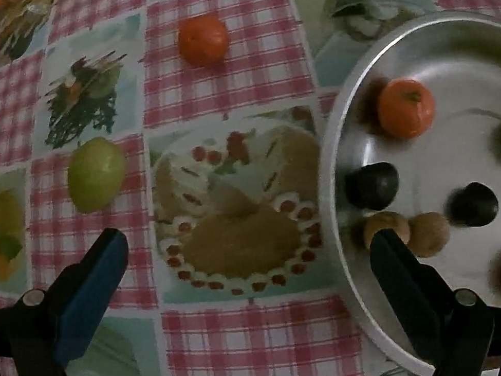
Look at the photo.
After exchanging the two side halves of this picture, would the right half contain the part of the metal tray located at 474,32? no
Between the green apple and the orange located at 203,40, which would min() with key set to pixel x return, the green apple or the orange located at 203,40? the green apple
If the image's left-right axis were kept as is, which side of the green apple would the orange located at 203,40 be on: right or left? right
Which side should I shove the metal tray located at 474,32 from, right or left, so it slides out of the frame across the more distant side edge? right
